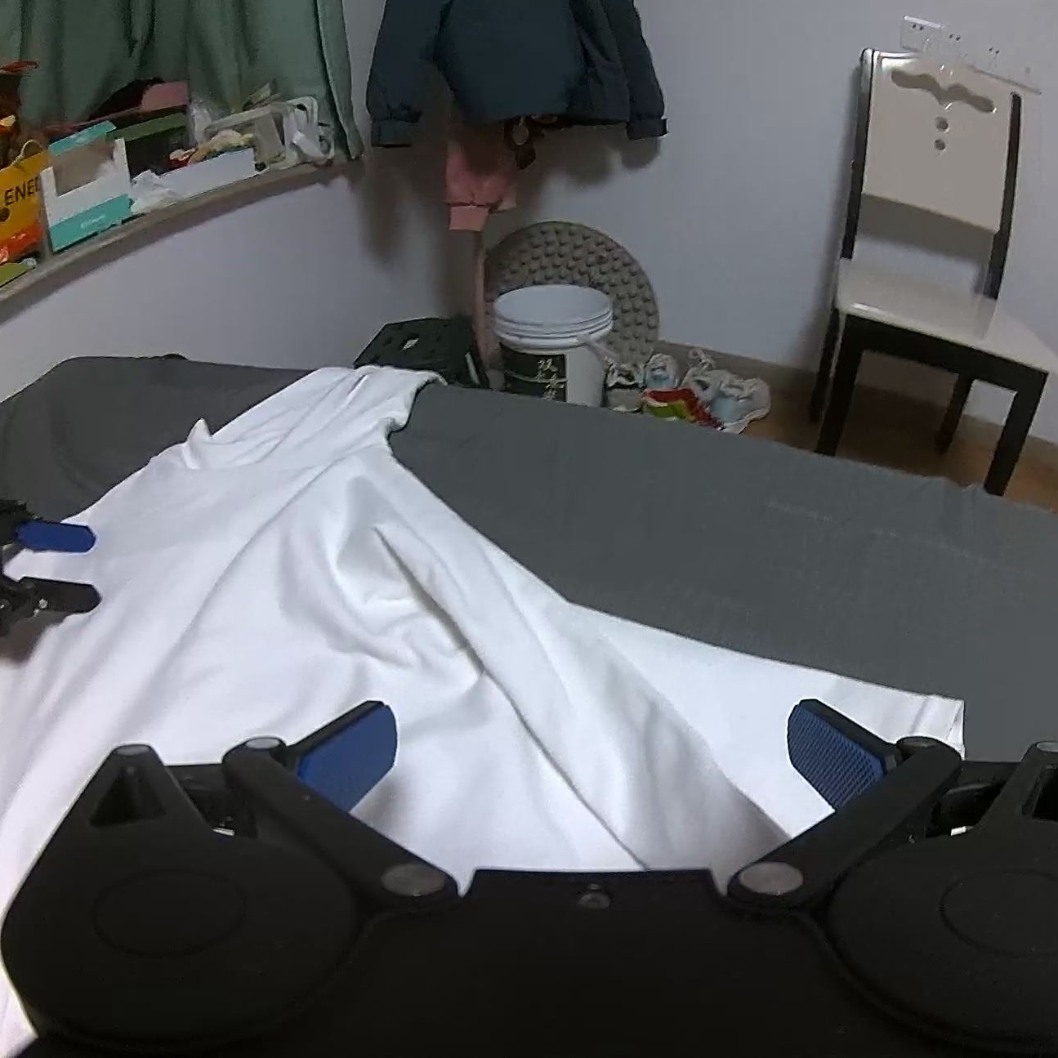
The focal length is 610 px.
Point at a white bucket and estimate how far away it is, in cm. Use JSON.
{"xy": [548, 329], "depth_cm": 110.1}
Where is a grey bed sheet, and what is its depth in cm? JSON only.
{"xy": [770, 551], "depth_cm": 29.7}
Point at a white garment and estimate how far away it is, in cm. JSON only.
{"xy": [280, 576], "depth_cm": 26.8}
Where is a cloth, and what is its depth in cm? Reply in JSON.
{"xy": [511, 56], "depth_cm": 77.5}
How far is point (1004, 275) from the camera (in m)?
1.009
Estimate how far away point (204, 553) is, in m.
0.282
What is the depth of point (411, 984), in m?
0.043
